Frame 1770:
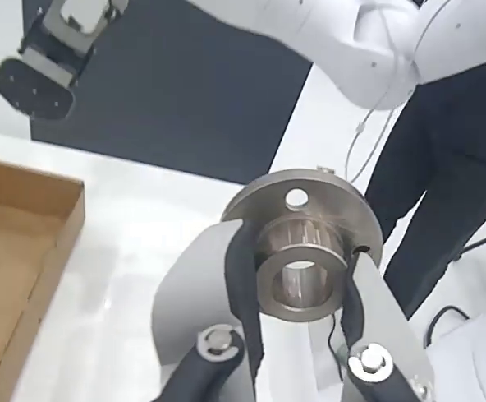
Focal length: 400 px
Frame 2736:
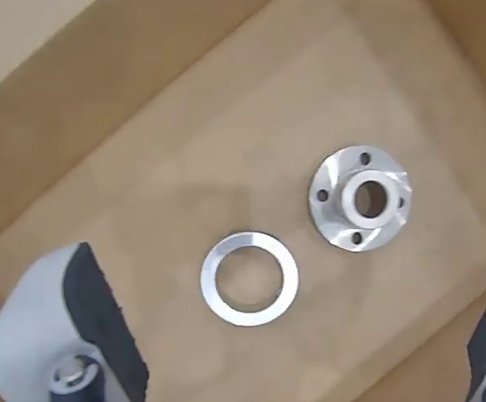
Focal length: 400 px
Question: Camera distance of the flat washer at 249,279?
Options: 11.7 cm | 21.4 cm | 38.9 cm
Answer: 21.4 cm

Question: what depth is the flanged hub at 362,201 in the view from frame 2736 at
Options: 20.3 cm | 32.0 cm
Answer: 20.3 cm

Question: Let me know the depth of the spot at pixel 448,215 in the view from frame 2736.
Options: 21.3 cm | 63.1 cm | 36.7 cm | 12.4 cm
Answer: 21.3 cm

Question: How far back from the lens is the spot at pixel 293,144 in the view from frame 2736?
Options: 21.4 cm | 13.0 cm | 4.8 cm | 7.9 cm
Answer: 21.4 cm

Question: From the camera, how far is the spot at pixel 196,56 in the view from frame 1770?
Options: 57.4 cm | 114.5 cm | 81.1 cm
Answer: 114.5 cm

